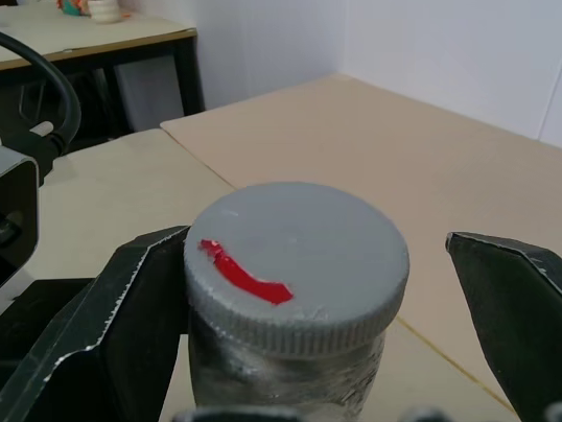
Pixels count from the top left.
> I'd like to know which is nearer the camera: the lid at column 297, row 264 or point column 28, row 327.
the lid at column 297, row 264
> Point column 24, row 302 closer than 0.07 metres to the lens?
no
> Estimate the distance between the camera and point column 66, row 319.
approx. 0.062 metres
> How far into the scene is point column 516, row 122, counting from the camera?
approx. 0.566 metres
> What's the range from the camera to point column 227, row 295?
approx. 0.071 metres
> What's the distance from my viewpoint to point column 179, row 325?
approx. 0.081 metres
